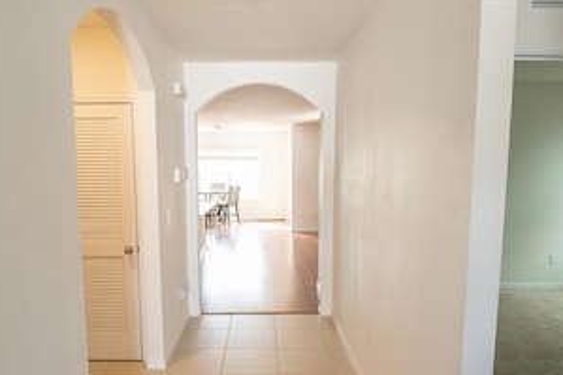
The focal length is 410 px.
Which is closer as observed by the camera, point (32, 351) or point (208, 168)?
point (32, 351)

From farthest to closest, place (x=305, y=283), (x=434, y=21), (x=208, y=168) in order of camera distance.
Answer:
(x=208, y=168) > (x=305, y=283) > (x=434, y=21)

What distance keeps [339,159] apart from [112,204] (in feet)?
6.86

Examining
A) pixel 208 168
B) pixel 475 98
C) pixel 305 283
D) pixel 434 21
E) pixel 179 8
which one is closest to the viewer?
pixel 475 98

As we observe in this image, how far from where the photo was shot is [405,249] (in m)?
2.04

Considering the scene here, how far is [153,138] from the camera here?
9.50 ft

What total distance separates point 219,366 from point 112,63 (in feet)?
7.82

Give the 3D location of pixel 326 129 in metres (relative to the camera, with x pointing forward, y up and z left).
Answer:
(4.17, 0.54, -0.41)

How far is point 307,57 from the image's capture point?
3878 millimetres

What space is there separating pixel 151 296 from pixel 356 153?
188 cm

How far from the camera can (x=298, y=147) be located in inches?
391

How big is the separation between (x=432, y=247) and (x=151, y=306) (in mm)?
2155

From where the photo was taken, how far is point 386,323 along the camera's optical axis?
2316 millimetres

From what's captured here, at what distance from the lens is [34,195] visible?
1.34 m

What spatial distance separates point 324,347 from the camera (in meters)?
3.46

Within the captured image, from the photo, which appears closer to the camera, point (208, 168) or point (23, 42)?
point (23, 42)

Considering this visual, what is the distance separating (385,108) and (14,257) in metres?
1.97

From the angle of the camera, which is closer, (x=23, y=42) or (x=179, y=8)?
(x=23, y=42)

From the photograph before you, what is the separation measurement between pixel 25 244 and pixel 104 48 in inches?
80.4

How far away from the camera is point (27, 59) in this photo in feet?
4.29

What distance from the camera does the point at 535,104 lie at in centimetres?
535

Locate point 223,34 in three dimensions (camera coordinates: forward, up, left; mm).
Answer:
(3165, 1117, 464)

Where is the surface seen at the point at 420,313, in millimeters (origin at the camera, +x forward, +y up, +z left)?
(1821, -570, -601)
